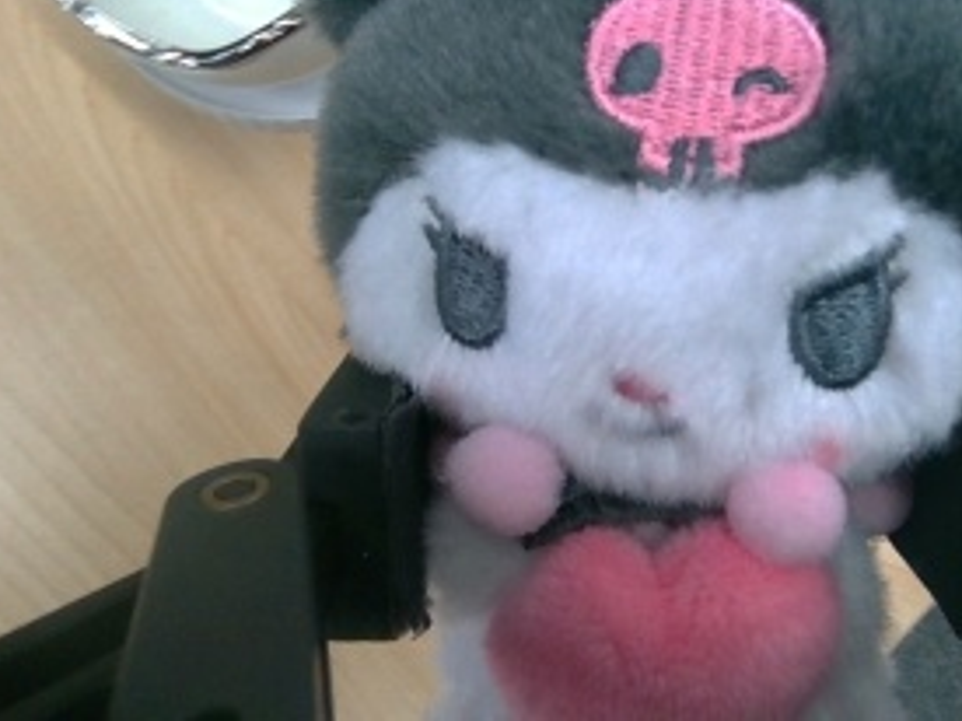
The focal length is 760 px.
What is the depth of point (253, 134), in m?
0.311
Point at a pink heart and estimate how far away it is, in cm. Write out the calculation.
Position in the image: (676, 631)
Opposite edges: (494, 621), (837, 621)
Apparent size = 837 - 494 = 343 px
Real size ≈ 3.2 cm
Depth = focal length * real size / apparent size = 760 * 3.2 / 343 = 7.1 cm
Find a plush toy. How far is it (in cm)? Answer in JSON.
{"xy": [701, 162], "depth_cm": 6.5}
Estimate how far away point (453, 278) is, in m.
0.072
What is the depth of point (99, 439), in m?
0.296
